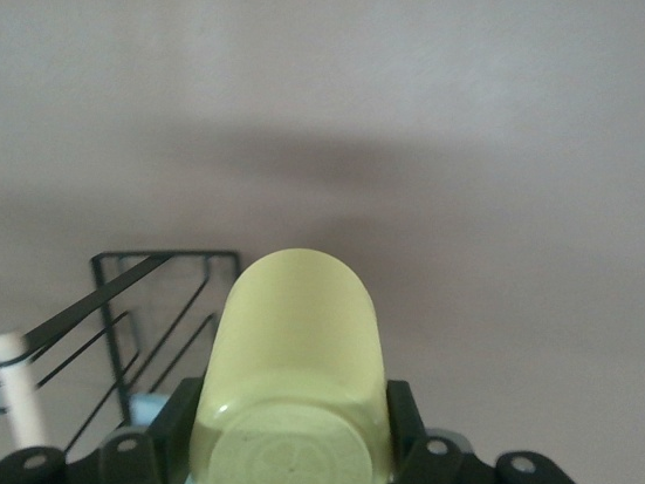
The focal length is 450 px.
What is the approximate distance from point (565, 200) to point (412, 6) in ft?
0.587

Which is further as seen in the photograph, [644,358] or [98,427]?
[98,427]

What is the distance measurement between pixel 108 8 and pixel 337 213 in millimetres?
234

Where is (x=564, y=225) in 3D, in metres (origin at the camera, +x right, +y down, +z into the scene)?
(0.182, -0.012, 0.336)

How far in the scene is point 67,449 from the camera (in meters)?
0.443

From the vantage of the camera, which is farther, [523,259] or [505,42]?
[523,259]

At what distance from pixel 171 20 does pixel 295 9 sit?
9.5 cm

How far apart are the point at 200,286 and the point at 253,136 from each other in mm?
136

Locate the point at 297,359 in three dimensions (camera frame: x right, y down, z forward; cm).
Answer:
(-0.7, 3.6, 13.9)

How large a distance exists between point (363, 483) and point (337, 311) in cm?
6.0

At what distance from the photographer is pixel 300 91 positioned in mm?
337

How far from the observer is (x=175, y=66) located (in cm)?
34.4

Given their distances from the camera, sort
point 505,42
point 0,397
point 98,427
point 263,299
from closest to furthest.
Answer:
1. point 263,299
2. point 0,397
3. point 505,42
4. point 98,427

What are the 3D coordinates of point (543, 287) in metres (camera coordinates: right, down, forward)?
(0.173, 0.036, 0.351)

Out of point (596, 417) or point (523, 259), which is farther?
point (596, 417)

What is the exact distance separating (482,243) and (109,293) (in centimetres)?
27.3

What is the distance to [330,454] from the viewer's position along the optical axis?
130mm

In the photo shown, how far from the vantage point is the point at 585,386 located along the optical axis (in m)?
0.368

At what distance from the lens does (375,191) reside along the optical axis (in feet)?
1.146

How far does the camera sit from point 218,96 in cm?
34.6

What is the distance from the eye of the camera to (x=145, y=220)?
0.383 m

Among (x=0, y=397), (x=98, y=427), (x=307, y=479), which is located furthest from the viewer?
(x=98, y=427)

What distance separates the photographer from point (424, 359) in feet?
1.254
